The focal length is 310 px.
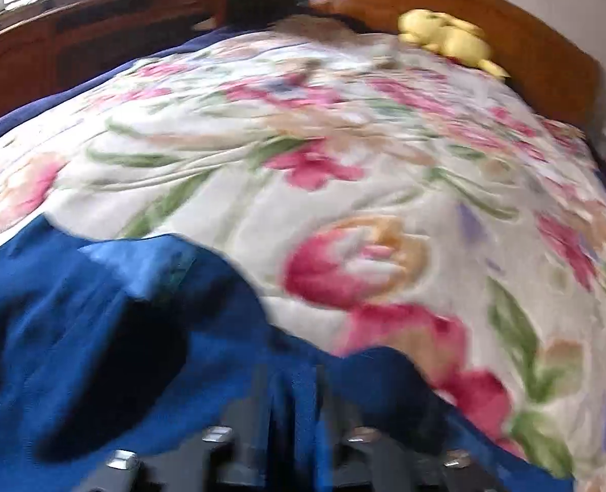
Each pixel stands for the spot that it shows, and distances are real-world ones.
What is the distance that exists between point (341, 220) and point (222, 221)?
0.101 meters

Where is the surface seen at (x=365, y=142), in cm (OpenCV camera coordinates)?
(8.3, -14.1, 40.2)

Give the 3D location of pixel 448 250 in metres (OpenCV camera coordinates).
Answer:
(0.132, 0.000, 0.265)

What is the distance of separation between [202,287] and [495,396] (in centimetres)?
22.0

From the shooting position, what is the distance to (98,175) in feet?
0.920

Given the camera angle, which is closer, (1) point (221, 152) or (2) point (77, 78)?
(1) point (221, 152)

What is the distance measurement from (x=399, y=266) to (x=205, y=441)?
207 millimetres

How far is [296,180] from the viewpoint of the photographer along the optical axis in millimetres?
306

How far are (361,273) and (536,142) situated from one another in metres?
0.798

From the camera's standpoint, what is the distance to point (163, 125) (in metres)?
0.369

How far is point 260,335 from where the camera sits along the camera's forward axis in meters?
0.178

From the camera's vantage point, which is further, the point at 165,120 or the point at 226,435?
the point at 165,120

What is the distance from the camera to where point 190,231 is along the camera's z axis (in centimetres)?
24.1

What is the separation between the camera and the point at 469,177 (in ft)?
1.268

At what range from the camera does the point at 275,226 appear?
0.256 metres

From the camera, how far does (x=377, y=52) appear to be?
90.0cm

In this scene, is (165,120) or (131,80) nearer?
(165,120)
